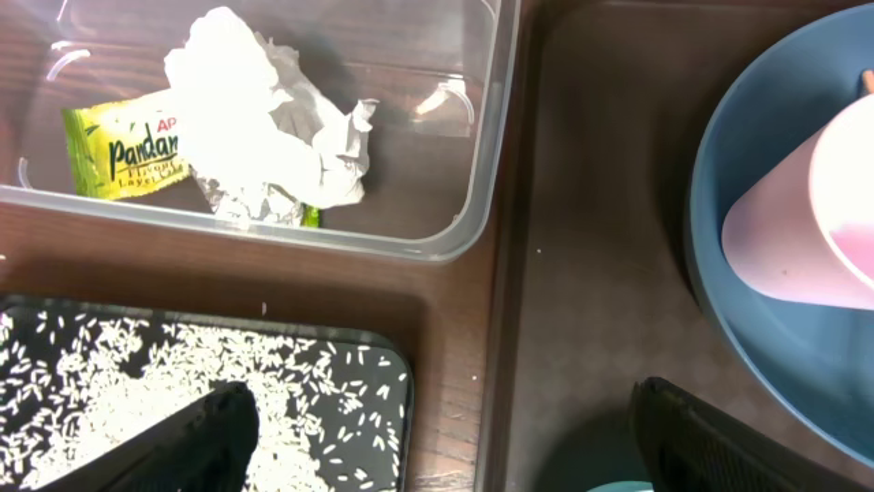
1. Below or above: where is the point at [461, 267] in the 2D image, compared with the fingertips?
Above
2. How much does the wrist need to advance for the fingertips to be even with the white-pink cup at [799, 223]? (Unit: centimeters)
About 6.6 centimeters
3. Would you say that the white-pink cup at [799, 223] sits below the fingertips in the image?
No
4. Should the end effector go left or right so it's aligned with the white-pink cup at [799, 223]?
Right
